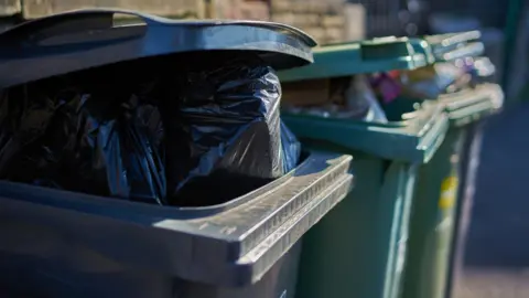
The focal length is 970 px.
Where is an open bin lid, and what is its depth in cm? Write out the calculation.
Pixel: (362, 59)
Opposite edges: (279, 73), (427, 46)
Size in pixels = √((427 − 279)² + (73 − 46)²) = 150 px
Physical size ≈ 37.7 cm
Distance = focal length × physical size / size in pixels = 970 × 37.7 / 150 = 243.8 cm
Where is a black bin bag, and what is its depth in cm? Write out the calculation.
Pixel: (225, 130)
Opposite edges: (208, 204), (243, 54)
Size in pixels = √((243 − 208)² + (204 − 54)²) = 154 px
Physical size ≈ 29.5 cm
Distance = focal length × physical size / size in pixels = 970 × 29.5 / 154 = 185.8 cm
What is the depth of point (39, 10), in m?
2.279
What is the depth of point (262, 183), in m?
1.877
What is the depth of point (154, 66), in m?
1.920
